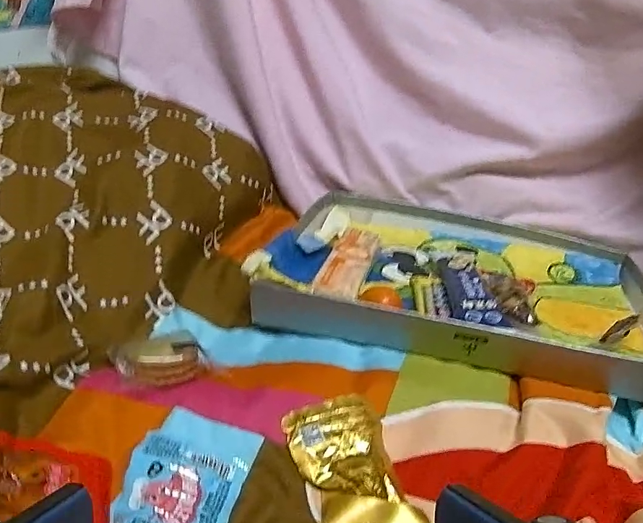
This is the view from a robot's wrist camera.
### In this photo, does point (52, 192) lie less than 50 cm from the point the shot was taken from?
yes

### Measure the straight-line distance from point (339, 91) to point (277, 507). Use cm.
About 46.0 cm, straight-line.

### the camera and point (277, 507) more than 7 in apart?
yes

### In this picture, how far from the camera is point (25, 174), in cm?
Maybe 42.4 cm.

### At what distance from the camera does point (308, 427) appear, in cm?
It's 31.2 cm away.

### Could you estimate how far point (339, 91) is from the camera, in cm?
It's roughly 59.3 cm from the lens.

